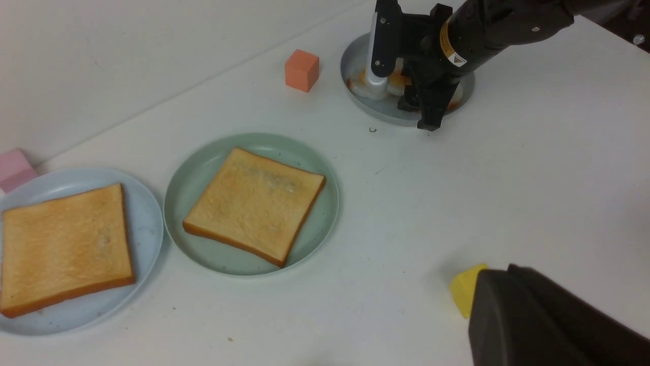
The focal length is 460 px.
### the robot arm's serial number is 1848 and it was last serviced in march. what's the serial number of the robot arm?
it's 1848

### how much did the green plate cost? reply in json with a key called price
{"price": "can't tell from the photo"}

### Need to know the nearer one: the spot at pixel [544, 97] or the spot at pixel [489, 338].
spot at pixel [489, 338]

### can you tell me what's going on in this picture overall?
a white tabletop holds a few round plates, two of them with a slice of bread on top, plus some small colored blocks scattered around. a black robot arm reaches in from the top right over a grey plate, and a dark gripper part pokes in at the lower right.

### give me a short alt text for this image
robot arm reaching over a white table with plates of bread and colored blocks.

### Camera-to-yellow block located at [464, 286] range? Measure in cm. Round it. Number only.
44

